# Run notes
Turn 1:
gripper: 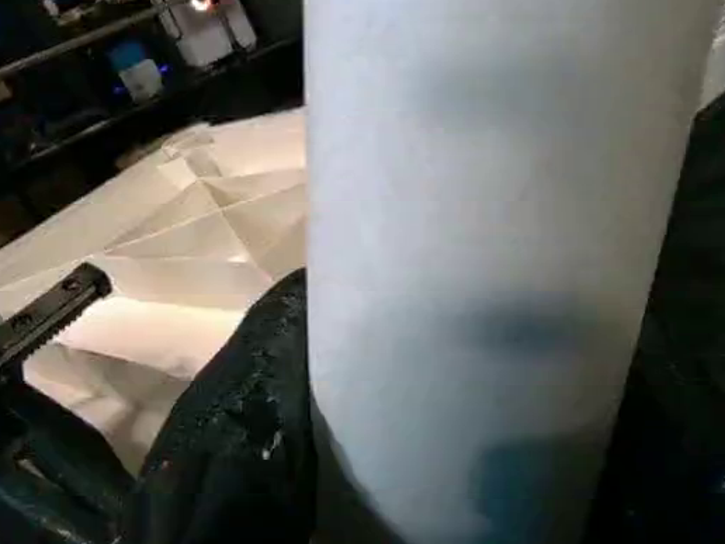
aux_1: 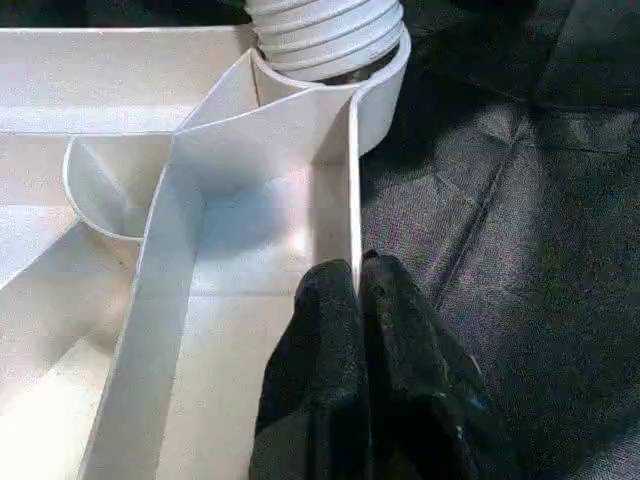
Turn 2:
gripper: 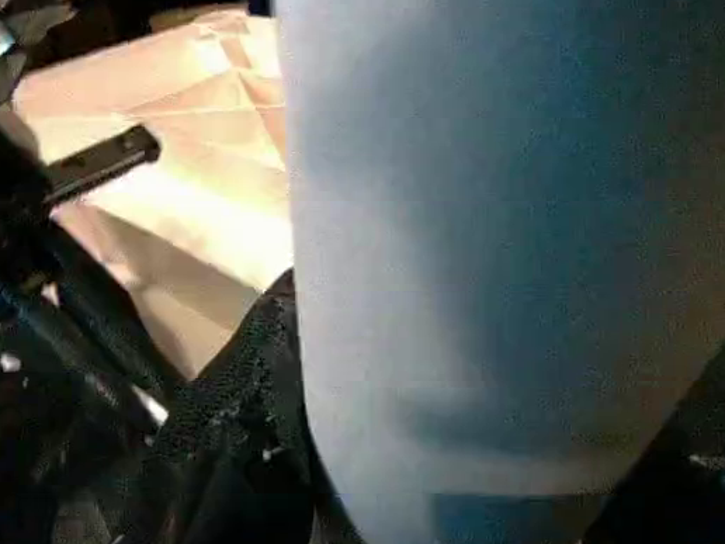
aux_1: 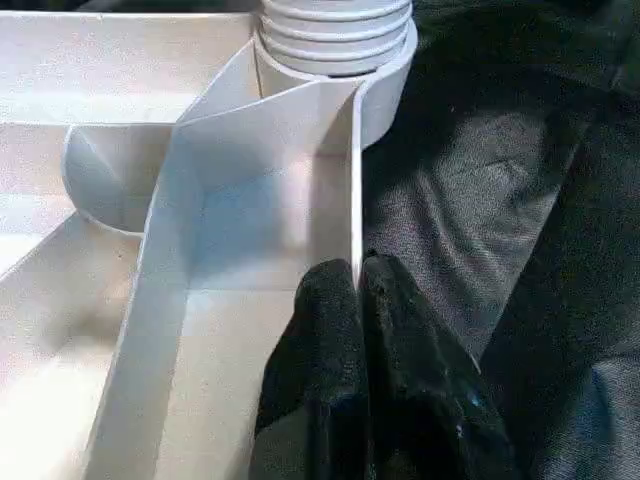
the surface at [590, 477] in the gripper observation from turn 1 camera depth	0.071 m.
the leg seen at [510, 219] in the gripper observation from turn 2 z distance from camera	0.043 m.
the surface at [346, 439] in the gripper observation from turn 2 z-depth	0.067 m.
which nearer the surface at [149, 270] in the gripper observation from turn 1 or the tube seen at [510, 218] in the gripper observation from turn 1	The tube seen at [510, 218] in the gripper observation from turn 1.
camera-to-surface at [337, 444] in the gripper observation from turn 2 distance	0.069 m.
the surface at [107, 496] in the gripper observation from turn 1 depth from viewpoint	0.194 m.
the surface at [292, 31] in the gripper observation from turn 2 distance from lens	0.044 m.
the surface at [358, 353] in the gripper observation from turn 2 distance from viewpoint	0.058 m.
